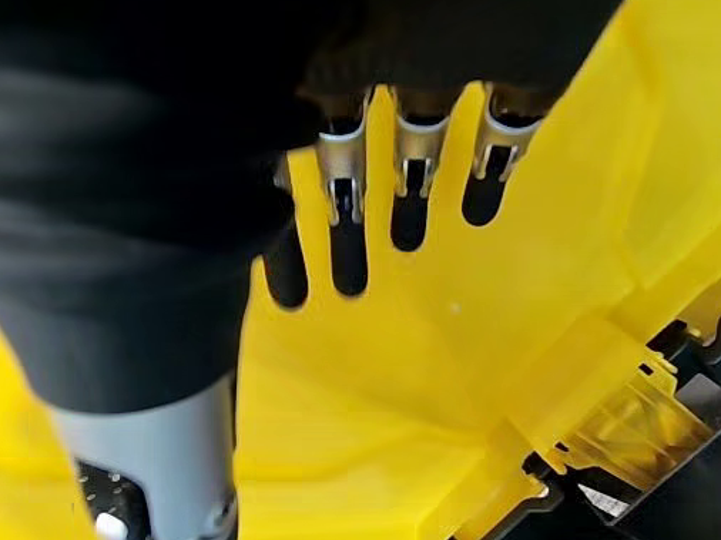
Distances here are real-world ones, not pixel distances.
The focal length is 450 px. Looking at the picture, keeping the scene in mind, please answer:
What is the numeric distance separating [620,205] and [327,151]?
7.39 inches

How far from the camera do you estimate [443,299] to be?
0.22m

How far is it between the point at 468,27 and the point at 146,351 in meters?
0.06

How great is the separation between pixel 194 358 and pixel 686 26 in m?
0.28

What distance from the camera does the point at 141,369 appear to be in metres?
0.06

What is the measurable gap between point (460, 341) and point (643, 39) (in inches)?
6.38

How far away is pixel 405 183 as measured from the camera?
0.478 ft

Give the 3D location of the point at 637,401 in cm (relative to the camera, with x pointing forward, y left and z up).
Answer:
(24.6, -14.9, -7.1)

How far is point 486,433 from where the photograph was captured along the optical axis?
0.937ft

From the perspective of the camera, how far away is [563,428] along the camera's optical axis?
0.846ft

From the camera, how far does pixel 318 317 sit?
0.19m

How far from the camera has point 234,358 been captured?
0.235 ft

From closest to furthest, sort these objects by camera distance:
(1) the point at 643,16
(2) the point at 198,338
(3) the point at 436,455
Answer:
1. (2) the point at 198,338
2. (1) the point at 643,16
3. (3) the point at 436,455

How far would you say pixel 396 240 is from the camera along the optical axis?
0.538 feet

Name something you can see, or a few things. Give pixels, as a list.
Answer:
- lid [462,312]

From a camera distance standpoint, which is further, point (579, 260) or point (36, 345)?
point (579, 260)

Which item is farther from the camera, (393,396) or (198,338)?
(393,396)

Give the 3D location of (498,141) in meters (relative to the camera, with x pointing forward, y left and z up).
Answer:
(0.131, -0.037, 0.035)
